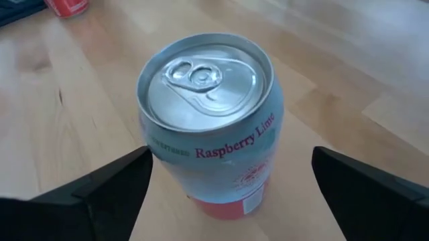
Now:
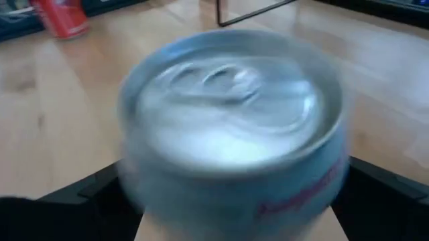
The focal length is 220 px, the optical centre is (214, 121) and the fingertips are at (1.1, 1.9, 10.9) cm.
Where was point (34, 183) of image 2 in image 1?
[65, 147]
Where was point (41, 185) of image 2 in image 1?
[70, 148]
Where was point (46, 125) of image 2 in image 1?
[65, 100]
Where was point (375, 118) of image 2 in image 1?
[348, 83]
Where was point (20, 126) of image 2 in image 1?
[44, 102]
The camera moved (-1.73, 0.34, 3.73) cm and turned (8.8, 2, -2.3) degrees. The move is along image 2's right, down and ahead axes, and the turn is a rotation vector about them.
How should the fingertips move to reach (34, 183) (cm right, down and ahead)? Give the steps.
In image 1: (65, 147)
Lens distortion: small
Without the rotation = (65, 147) rotated by (-8.8, -2, 2.3) degrees = (47, 177)
Parallax in x = 47 - 34 = 13 px
Pixels from centre = 47 - 214 = -167 px
Depth = (focal length * move right - pixels from centre * move ahead) / parallax = (220 * (-1.73) - (-167) * 3.73) / 13 = (-380.6 - (-622.91)) / 13 = 242.31 / 13 = 18.6 cm
Right of the camera: about -15.4 cm
Down from the camera: about 5.4 cm
From the fingertips = (right, down, depth) - fingertips = (-15.4, 5.4, 18.6) - (1.1, 1.9, 10.9) = (-16.5, 3.5, 7.7) cm
If I closed now, would that point be between the fingertips? no
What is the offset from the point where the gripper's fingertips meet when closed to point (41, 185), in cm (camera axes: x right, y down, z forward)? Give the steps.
In image 1: (70, 148)
Lens distortion: small, but the shift is too small to rely on once the turn is undone
Estimated depth: about 18.1 cm
Right of the camera: about -14.5 cm
Down from the camera: about 5.4 cm
From the fingertips = (right, down, depth) - fingertips = (-14.5, 5.4, 18.1) - (1.1, 1.9, 10.9) = (-15.6, 3.5, 7.2) cm
If I closed now, would that point be between the fingertips? no
